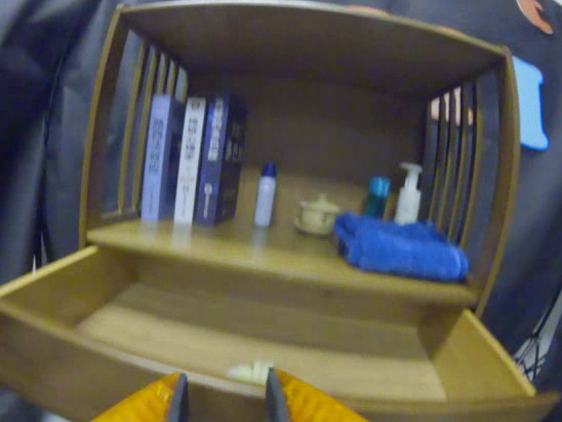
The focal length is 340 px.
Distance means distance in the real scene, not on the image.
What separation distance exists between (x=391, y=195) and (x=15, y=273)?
875 mm

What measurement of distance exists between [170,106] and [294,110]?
285 millimetres

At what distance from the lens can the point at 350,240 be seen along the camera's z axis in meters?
0.457

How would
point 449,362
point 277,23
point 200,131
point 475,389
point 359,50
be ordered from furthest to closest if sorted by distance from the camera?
point 200,131 > point 359,50 > point 277,23 > point 449,362 > point 475,389

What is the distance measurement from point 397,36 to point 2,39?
0.751 m

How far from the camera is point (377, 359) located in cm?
39.9

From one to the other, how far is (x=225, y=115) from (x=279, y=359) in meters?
0.452

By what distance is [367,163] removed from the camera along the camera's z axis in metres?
0.719

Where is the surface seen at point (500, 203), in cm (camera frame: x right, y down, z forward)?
(28.6, -2.0, 36.5)

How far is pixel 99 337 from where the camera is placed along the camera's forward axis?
0.341 m

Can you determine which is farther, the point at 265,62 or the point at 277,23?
the point at 265,62

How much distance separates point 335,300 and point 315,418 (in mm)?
430

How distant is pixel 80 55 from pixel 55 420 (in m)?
1.144

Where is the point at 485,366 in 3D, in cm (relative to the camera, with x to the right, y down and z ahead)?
(23.2, 17.8, 27.6)

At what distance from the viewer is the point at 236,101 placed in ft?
1.969

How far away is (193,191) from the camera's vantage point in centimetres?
58.3

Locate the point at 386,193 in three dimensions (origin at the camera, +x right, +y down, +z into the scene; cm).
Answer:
(20.8, -4.3, 64.2)

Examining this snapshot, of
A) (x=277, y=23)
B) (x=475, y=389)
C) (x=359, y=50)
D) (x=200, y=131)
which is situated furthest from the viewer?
(x=200, y=131)

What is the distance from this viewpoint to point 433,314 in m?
0.456

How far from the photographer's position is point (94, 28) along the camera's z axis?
65.1 cm

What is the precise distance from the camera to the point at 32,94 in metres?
0.585

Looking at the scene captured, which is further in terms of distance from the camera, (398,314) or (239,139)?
(239,139)

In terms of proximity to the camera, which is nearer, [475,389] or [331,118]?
[475,389]
